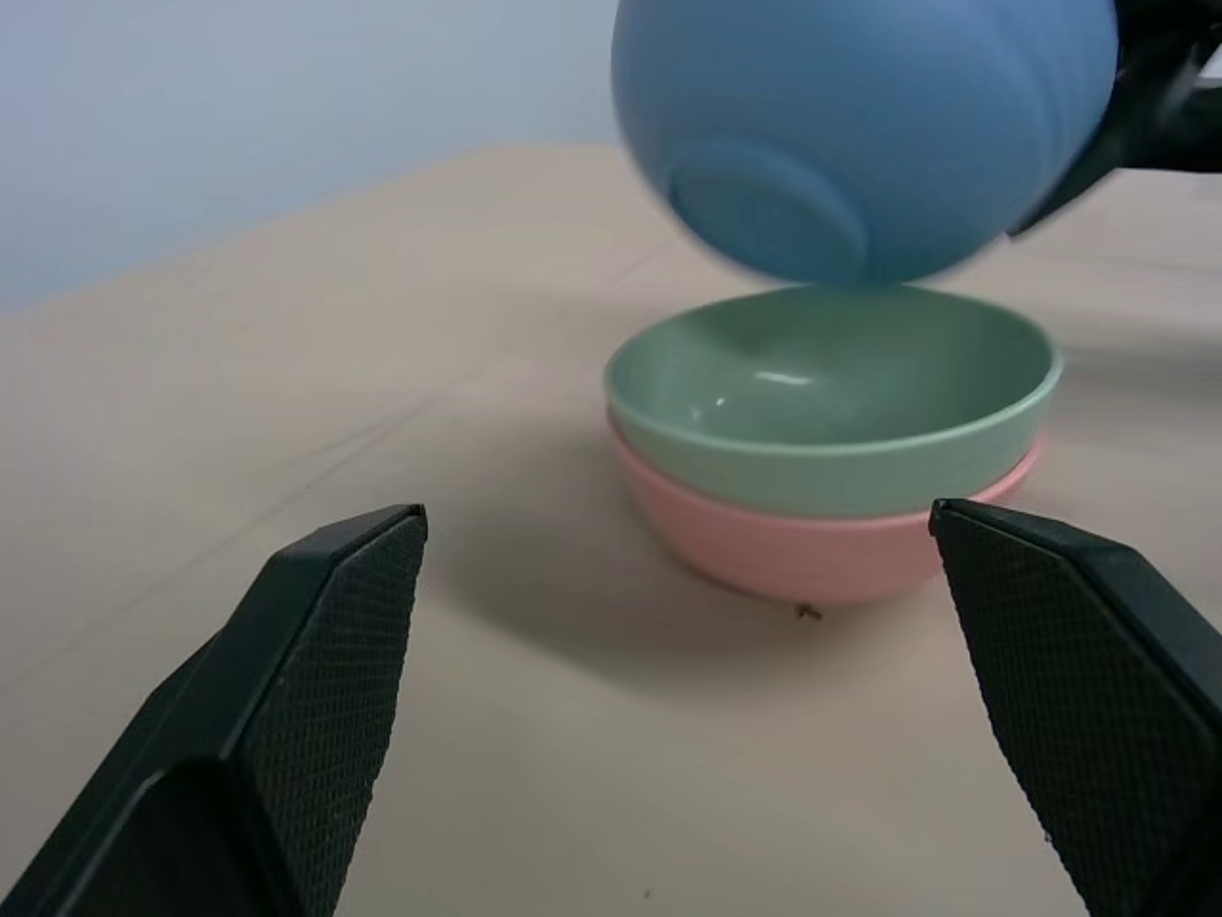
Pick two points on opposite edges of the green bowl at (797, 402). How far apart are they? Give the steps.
True size ≈ 11.9 cm
Endpoints: (610, 406), (1049, 398)
Size in the image = √((1049 − 610)² + (406 − 398)²) = 439 px
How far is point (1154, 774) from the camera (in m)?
0.062
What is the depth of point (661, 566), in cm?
25.9
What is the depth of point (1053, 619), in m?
0.075
